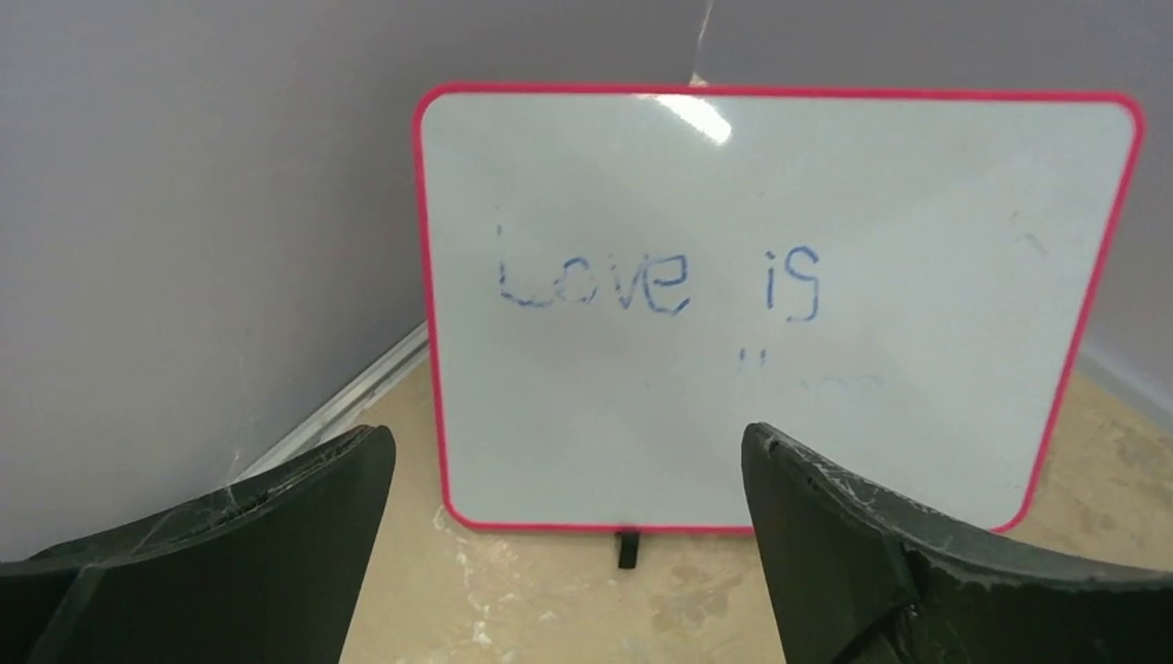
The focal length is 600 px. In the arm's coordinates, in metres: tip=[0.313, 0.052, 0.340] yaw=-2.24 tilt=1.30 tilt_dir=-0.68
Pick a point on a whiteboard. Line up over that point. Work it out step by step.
Whiteboard: pixel (796, 259)
Where the gripper would land: (558, 570)
Error right in the image ≈ 0.138 m
Error up in the image ≈ 0.163 m
Image right, in the arm's axes = (cos(yaw), sin(yaw)) = (cos(-2.24), sin(-2.24)) = (-0.620, -0.784)
Image up, in the arm's axes = (-sin(yaw), cos(yaw)) = (0.784, -0.620)
Move = error right × image right + error up × image up = 0.138 × (-0.620, -0.784) + 0.163 × (0.784, -0.620) = (0.042, -0.209) m
Target = tip + move = (0.313, 0.052) + (0.042, -0.209) = (0.355, -0.157) m
Length of the move = √(0.042² + (-0.209)²) = 0.213 m
Lined up already (within 0.02 m)? 0.213 ≥ 0.02, so no
